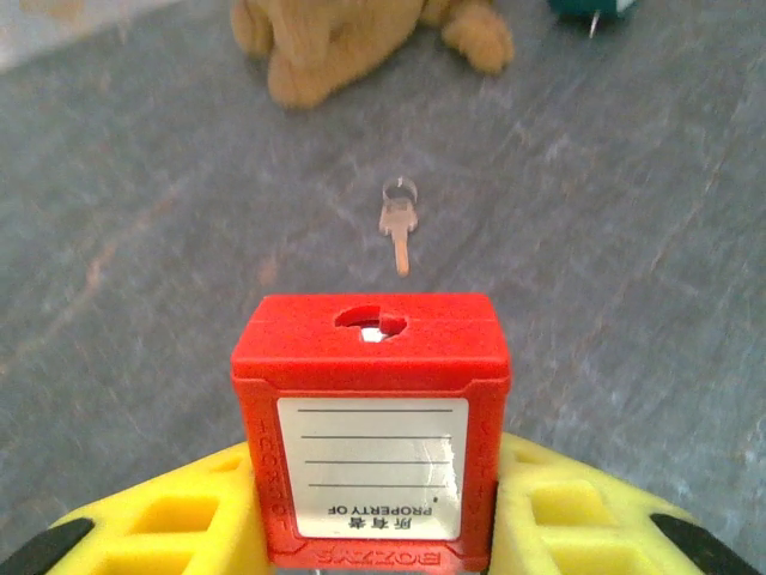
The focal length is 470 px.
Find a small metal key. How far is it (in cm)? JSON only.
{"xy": [397, 216], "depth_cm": 29.3}
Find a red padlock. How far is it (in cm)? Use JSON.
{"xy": [374, 395], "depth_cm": 6.5}
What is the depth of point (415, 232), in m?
0.288
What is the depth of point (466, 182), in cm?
30.4
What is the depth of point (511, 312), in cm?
25.6
